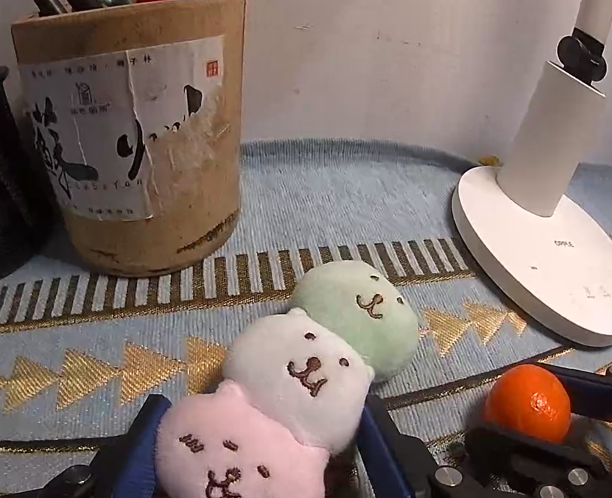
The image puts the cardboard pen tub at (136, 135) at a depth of 11.8 cm.
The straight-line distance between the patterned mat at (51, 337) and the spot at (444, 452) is 17.0 cm.
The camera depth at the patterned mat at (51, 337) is 13.2 cm.
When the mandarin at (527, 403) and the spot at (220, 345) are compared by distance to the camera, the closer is the mandarin at (527, 403).
